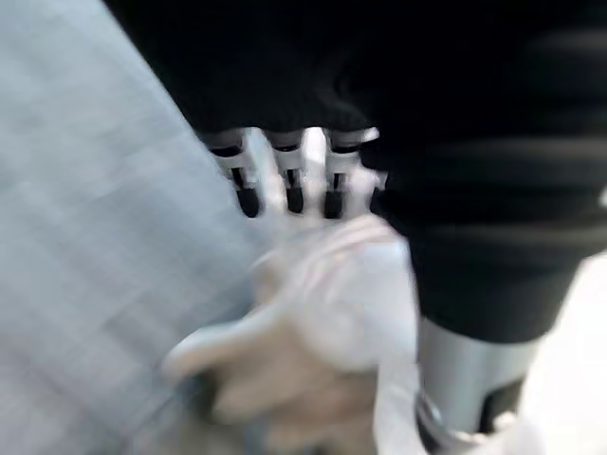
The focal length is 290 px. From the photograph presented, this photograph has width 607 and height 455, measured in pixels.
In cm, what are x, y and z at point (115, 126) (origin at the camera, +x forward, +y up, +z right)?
(70.0, 26.8, -47.7)

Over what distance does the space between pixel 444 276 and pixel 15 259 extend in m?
0.707

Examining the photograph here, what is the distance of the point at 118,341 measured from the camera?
0.520 m

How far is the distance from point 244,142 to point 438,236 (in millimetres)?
98

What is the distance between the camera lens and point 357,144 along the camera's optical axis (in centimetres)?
15.0

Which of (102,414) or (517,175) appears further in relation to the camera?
(102,414)

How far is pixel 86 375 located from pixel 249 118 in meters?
0.601

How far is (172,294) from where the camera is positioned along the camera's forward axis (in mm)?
583

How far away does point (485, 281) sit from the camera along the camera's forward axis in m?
0.066

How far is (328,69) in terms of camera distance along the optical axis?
0.065 m

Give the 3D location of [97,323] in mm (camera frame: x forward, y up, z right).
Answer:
(517, -157, -385)

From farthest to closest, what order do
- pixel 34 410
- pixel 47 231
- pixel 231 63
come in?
pixel 47 231, pixel 34 410, pixel 231 63

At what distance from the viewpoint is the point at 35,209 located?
56.2cm

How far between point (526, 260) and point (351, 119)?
0.186 feet

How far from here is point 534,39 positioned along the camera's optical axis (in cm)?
4.3

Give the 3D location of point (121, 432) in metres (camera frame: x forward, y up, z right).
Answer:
(0.476, -0.326, -0.315)

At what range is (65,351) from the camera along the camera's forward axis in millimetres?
486

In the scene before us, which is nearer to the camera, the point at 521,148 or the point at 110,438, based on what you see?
the point at 521,148

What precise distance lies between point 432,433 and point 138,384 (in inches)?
22.25

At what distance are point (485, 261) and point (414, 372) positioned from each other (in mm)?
173

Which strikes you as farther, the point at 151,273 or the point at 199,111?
the point at 151,273

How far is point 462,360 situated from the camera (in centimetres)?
8.6

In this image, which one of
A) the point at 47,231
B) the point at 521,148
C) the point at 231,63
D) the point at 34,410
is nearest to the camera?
the point at 521,148
